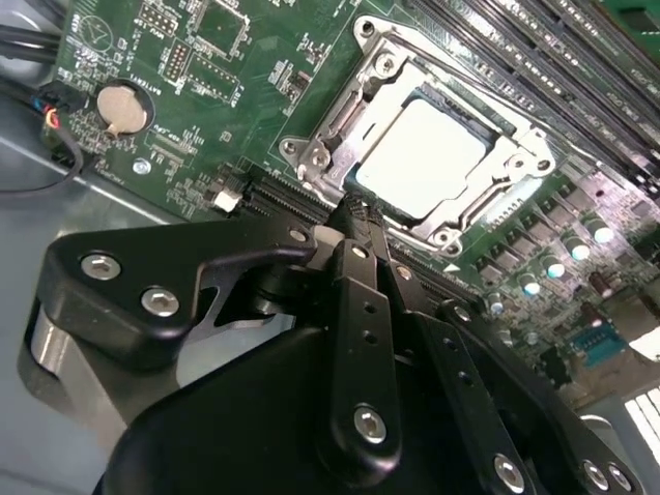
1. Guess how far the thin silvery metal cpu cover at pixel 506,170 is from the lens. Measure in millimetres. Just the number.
175
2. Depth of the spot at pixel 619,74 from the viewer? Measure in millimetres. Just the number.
150
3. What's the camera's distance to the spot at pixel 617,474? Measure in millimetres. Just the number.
80
